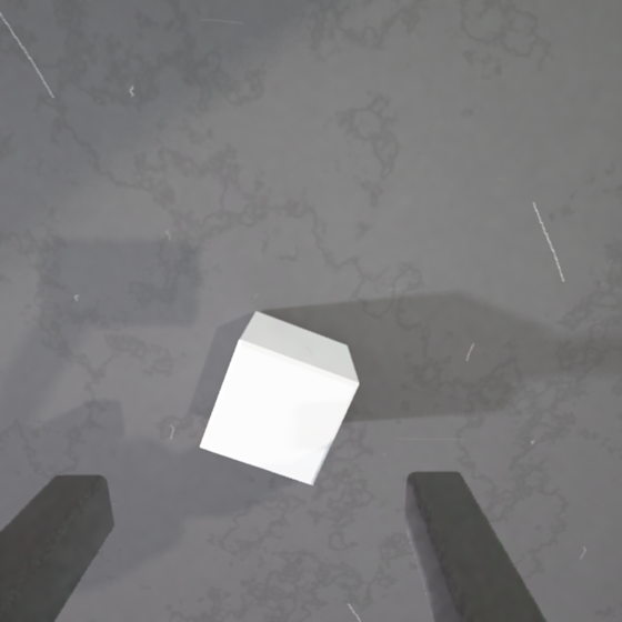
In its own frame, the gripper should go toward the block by 4 millimeters right and 12 millimeters up.
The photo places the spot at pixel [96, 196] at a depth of 128 millimeters.
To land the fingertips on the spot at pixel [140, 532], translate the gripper 61 millimeters left, 69 millimeters down and 59 millimeters forward.
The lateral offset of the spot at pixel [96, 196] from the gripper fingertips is 62 millimeters left.
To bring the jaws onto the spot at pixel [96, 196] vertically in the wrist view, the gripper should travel 70 millimeters up.
